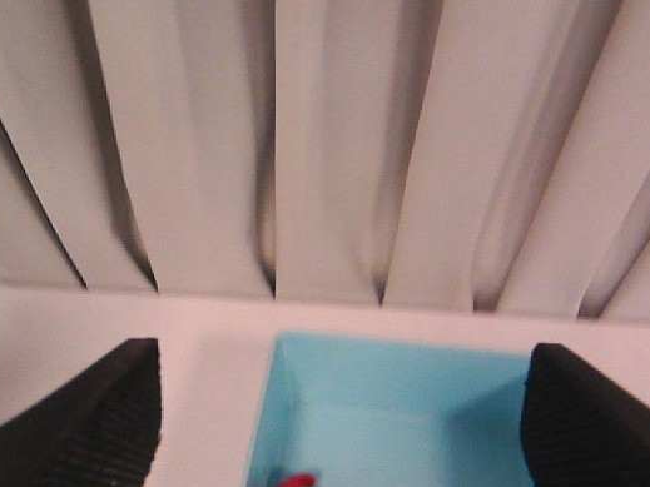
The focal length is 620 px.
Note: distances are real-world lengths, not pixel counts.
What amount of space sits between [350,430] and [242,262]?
0.633 feet

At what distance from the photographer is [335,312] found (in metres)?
0.663

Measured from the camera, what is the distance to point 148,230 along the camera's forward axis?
1.936 feet

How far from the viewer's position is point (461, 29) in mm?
408

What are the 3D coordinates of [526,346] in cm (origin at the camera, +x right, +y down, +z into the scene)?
(20.9, 10.7, 63.7)

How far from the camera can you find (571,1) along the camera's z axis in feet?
1.334

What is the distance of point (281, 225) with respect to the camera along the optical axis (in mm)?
569

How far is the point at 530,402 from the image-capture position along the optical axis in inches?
4.42

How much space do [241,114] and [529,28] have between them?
0.723ft

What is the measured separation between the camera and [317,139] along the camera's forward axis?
48.2 centimetres

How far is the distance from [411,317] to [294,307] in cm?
12.6

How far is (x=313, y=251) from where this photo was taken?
1.951ft

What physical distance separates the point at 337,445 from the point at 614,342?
313 mm

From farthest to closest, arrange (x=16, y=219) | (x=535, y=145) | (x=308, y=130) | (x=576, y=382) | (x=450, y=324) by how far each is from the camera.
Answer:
(x=450, y=324), (x=16, y=219), (x=535, y=145), (x=308, y=130), (x=576, y=382)

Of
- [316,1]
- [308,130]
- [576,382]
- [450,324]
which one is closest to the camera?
[576,382]

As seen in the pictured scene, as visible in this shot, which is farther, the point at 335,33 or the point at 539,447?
the point at 335,33

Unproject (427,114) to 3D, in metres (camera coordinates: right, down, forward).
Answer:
(0.078, -0.098, 0.464)

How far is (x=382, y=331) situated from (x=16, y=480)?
590mm

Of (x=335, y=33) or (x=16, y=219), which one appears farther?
(x=16, y=219)

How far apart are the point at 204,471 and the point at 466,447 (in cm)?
23.1

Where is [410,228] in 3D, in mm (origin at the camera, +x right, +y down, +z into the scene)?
(78, -14, 560)

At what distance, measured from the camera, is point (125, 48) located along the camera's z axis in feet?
1.421

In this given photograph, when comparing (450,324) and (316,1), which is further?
(450,324)
